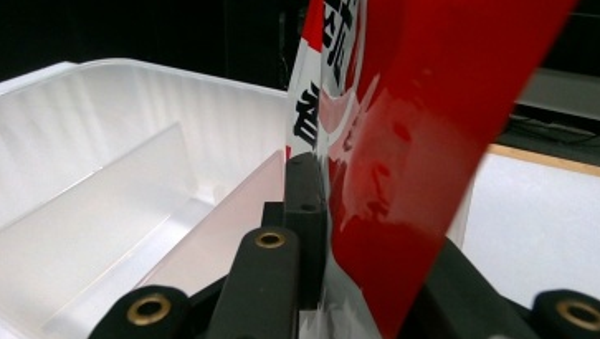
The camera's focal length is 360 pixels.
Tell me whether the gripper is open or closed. Closed on the packet
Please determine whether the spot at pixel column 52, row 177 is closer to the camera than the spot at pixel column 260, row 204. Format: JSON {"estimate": false}
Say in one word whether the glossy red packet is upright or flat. Upright
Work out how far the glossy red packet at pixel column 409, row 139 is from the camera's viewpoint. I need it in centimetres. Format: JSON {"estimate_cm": 4.9}
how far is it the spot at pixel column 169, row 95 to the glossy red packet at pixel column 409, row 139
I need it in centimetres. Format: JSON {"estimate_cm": 21.9}
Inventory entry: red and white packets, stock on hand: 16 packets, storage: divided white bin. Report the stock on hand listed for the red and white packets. 16 packets
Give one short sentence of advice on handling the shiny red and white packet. Hold it with light pressure so the thin wrapper isn't torn or its contents crushed.
